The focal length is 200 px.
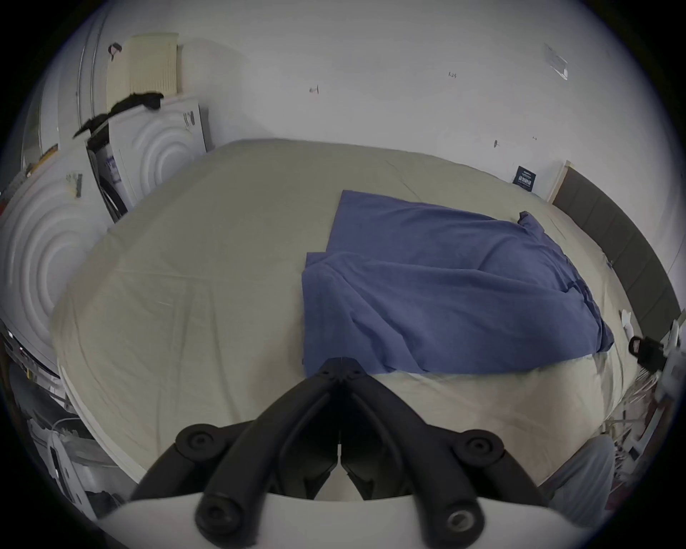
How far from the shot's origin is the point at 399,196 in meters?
0.412

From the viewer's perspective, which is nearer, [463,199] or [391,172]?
[463,199]

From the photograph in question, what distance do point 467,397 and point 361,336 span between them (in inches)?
5.03

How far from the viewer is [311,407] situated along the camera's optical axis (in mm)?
68

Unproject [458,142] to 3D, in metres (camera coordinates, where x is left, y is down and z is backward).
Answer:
(-0.597, -0.690, -0.789)

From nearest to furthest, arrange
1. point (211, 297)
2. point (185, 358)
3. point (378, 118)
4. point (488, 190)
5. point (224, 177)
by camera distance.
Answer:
point (185, 358) → point (211, 297) → point (224, 177) → point (488, 190) → point (378, 118)

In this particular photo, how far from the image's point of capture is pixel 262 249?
0.267 metres

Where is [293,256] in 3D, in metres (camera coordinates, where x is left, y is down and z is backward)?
(0.066, -0.025, -0.262)

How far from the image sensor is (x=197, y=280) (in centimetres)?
22.3

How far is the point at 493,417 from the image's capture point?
0.441ft

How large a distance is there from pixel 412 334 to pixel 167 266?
35.1cm

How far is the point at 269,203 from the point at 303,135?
773 mm

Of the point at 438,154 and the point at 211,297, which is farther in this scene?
the point at 438,154

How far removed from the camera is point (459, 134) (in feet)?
2.492

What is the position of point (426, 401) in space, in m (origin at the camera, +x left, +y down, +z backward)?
(-0.076, 0.115, -0.152)

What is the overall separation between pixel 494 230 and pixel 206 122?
4.662ft

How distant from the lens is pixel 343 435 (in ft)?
0.279

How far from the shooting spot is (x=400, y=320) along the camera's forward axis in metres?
0.201

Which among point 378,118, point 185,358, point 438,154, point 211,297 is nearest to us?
point 185,358

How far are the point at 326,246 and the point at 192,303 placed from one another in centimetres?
19.2

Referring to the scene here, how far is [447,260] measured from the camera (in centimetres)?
27.6

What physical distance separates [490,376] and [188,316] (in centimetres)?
34.5

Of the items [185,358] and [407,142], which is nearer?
[185,358]
